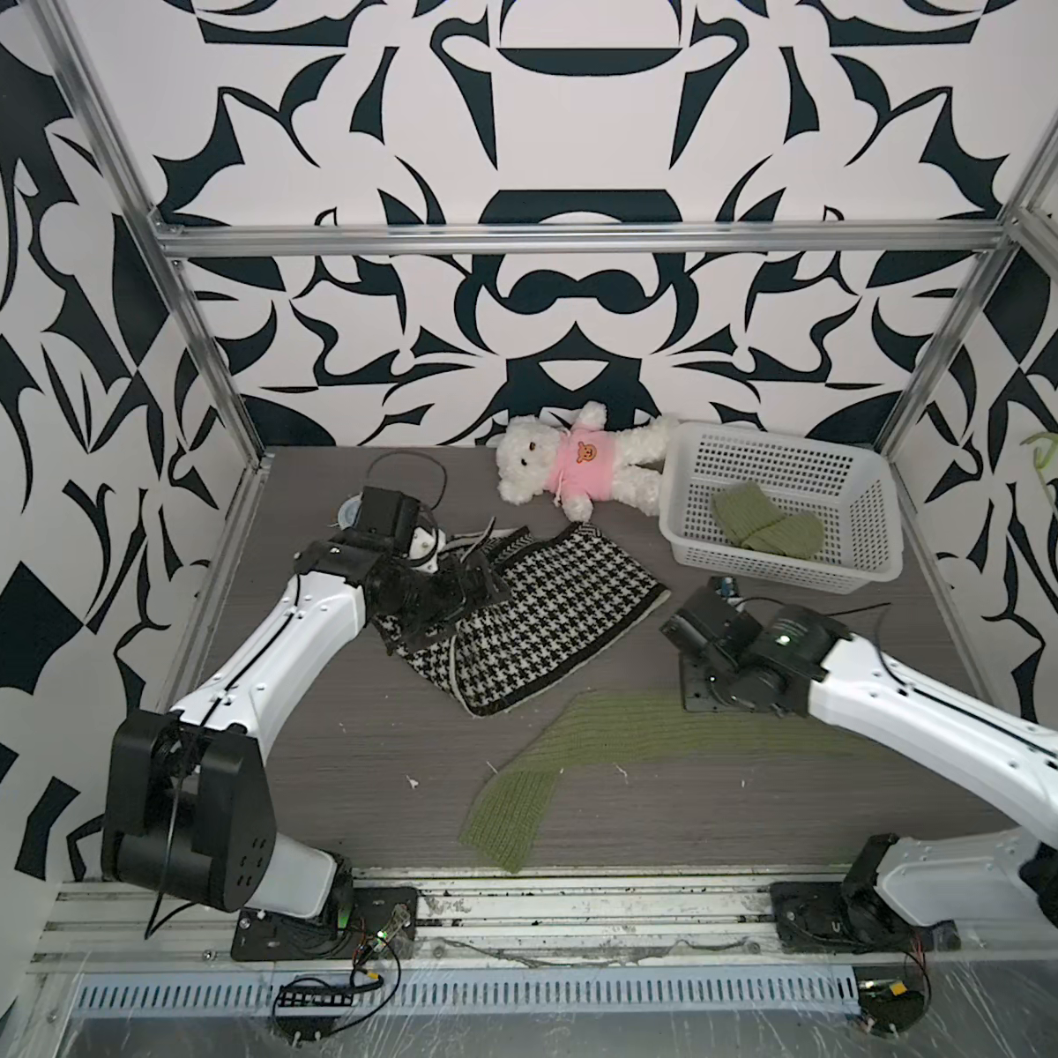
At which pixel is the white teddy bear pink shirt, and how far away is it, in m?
(584, 463), 1.094 m
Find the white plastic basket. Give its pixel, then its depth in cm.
(703, 464), 115.8 cm
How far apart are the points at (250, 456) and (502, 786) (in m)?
0.775
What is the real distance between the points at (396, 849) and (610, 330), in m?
0.806
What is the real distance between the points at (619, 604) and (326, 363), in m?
0.626
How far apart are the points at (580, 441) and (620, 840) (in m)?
0.600
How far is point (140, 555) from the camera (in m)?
0.940
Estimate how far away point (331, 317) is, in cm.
105.5
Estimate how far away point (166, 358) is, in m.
0.996
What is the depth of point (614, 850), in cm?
80.6
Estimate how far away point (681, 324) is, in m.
1.071
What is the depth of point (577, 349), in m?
1.105
